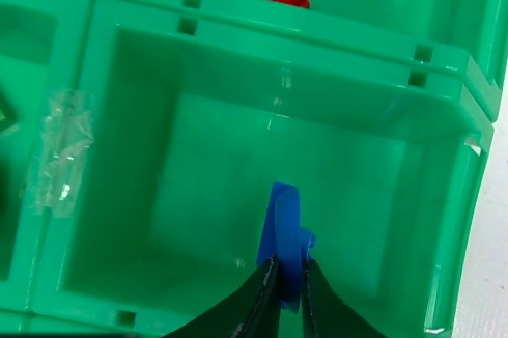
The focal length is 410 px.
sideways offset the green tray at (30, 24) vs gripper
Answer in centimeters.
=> left: 11 centimeters
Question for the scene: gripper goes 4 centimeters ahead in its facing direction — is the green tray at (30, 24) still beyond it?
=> yes
